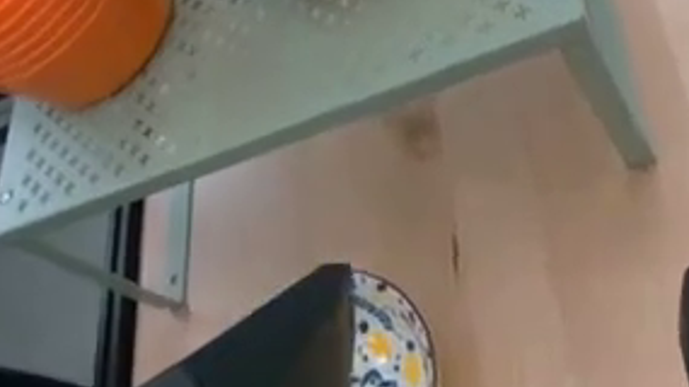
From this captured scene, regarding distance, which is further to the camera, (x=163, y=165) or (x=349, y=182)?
(x=349, y=182)

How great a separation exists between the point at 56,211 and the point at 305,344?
1.169ft

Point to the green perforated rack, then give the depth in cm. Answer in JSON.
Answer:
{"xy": [470, 22], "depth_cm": 32.2}

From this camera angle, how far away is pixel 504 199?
1.431 feet

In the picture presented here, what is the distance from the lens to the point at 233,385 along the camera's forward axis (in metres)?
0.071

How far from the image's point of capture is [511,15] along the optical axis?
31.2cm

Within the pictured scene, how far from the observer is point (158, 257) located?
1.841ft

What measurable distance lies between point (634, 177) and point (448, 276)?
0.380 feet

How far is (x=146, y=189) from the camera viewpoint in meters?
0.390

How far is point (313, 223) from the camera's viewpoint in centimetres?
50.3

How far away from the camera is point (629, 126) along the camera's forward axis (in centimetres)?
36.3

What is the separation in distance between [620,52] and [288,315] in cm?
39.2

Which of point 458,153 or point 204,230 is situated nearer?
point 458,153

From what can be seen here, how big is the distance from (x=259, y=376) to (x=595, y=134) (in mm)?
383

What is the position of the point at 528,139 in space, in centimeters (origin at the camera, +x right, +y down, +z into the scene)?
(10.8, -3.2, 44.5)

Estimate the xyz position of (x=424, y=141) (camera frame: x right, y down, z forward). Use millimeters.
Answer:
(51, -32, 483)

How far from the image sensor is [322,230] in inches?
19.53
